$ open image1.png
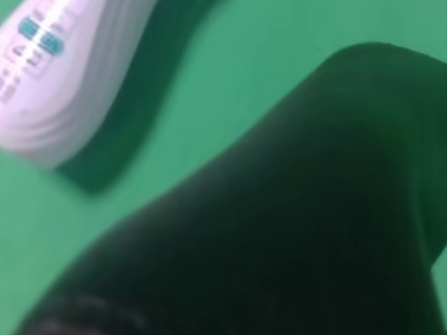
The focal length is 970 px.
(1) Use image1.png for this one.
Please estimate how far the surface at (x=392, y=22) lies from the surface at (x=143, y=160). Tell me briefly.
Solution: That's roughly 3.7 inches.
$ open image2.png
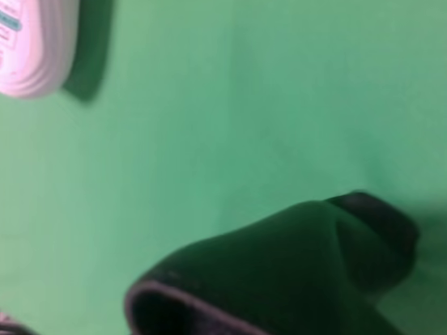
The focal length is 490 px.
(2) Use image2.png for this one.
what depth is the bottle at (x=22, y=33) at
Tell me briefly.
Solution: The bottle at (x=22, y=33) sits about 8.5 inches away.
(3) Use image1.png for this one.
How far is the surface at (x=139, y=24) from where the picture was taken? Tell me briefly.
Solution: The camera is 12.6 inches from the surface at (x=139, y=24).
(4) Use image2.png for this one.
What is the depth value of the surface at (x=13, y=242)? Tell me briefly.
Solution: 12.8 inches from the camera.
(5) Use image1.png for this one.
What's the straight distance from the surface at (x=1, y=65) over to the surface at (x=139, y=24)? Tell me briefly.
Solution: Estimated: 1.9 inches.
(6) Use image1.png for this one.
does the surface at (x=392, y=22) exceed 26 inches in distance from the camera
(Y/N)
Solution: N
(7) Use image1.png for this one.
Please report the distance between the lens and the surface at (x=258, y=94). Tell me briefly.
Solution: The camera is 12.6 inches from the surface at (x=258, y=94).
